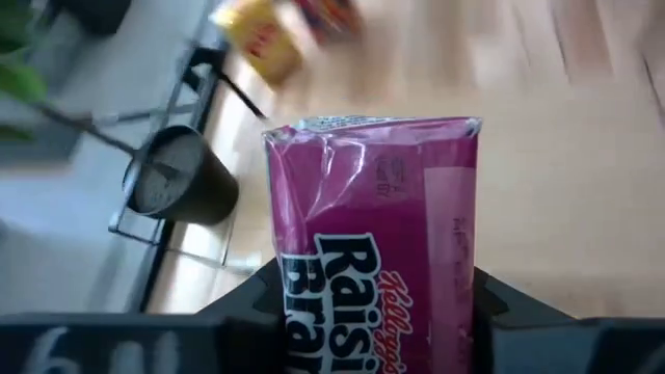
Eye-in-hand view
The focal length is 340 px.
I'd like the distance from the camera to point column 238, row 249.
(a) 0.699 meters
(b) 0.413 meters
b
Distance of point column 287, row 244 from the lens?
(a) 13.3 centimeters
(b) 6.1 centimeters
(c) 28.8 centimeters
b
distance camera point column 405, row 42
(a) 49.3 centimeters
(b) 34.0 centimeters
a
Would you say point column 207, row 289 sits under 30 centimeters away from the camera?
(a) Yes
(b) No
b
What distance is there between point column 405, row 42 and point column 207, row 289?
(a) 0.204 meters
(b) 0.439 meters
b
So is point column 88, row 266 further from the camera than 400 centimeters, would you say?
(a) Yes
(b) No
b
